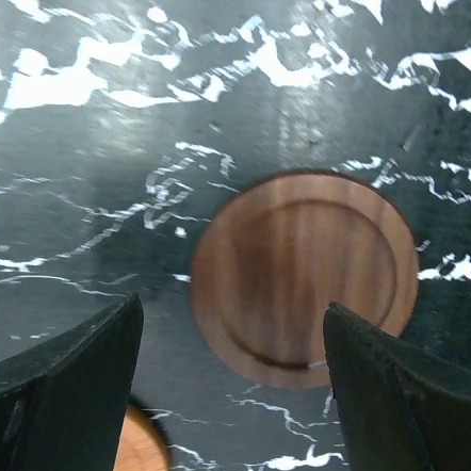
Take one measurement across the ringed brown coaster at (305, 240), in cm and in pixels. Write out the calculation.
Actual span: about 8.9 cm
Edges: (207, 342), (396, 210)
Apparent span = sqrt((396 - 207)^2 + (342 - 210)^2) = 231 px
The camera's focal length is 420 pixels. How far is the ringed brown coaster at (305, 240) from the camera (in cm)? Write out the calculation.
Distance = focal length * actual span / apparent span = 420 * 8.9 / 231 = 16.2 cm
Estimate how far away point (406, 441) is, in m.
0.075
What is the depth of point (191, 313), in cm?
16.6
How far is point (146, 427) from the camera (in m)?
0.176
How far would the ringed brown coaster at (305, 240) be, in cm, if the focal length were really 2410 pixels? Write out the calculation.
Distance = focal length * actual span / apparent span = 2410 * 8.9 / 231 = 92.9 cm
